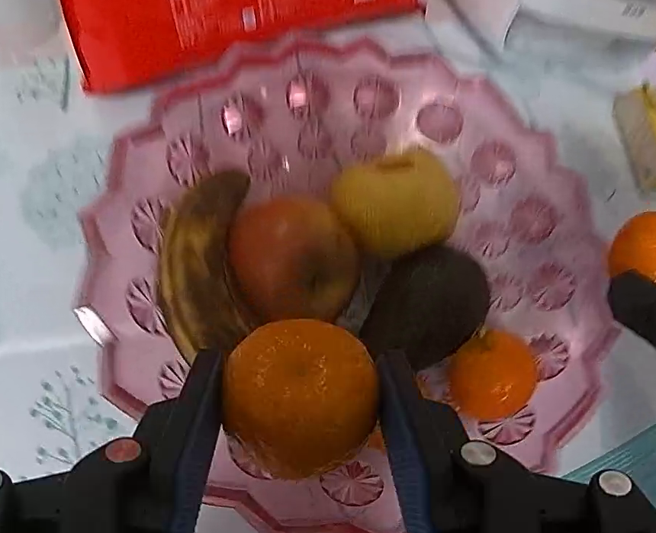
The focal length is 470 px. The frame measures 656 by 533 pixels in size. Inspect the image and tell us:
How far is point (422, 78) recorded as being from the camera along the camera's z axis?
0.276m

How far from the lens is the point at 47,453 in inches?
8.26

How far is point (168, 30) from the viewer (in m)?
0.267

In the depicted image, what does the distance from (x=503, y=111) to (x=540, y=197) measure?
0.193 feet

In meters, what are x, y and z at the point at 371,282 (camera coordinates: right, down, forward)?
(0.024, 0.009, 0.260)

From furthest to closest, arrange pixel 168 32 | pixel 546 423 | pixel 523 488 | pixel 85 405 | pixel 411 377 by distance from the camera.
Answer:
pixel 168 32 > pixel 85 405 > pixel 546 423 > pixel 411 377 > pixel 523 488

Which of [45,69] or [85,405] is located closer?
[85,405]

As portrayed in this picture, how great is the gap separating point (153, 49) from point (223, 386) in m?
0.256

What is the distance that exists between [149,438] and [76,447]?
0.594 ft

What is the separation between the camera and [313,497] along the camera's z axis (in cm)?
17.6

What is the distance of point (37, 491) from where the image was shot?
0.065 meters

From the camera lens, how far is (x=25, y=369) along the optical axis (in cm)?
22.4

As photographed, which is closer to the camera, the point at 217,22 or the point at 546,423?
the point at 546,423

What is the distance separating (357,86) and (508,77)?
0.607 ft

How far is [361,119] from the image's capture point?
0.288 meters

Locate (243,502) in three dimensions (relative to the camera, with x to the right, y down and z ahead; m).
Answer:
(-0.031, 0.091, 0.162)

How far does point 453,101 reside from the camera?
0.278 meters

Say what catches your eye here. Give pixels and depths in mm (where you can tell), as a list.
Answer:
- yellow apple [396,201]: 229 mm
- avocado [430,304]: 223 mm
- red apple [293,258]: 209 mm
- brown banana [197,262]: 203 mm
- small orange [493,373]: 203 mm
- pink glass bowl [448,110]
